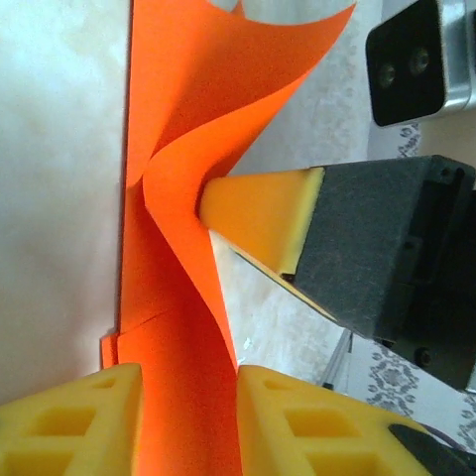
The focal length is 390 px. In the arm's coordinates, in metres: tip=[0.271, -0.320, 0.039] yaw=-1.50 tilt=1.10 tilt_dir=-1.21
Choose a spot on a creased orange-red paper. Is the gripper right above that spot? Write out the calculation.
Creased orange-red paper: at (214, 73)
Where the gripper would land: (113, 360)
Error right in the image ≈ 0.041 m
Error up in the image ≈ 0.079 m
Image right, in the arm's axes = (cos(yaw), sin(yaw)) = (cos(-1.50), sin(-1.50)) = (0.071, -0.997)
Image up, in the arm's axes = (-sin(yaw), cos(yaw)) = (0.997, 0.071)
Move = error right × image right + error up × image up = 0.041 × (0.071, -0.997) + 0.079 × (0.997, 0.071) = (0.082, -0.035) m
Target = tip + move = (0.271, -0.320) + (0.082, -0.035) = (0.353, -0.355) m
Distance to move = √(0.082² + (-0.035)²) = 0.089 m
Lined up (within 0.02 m)? 0.089 ≥ 0.02, so no
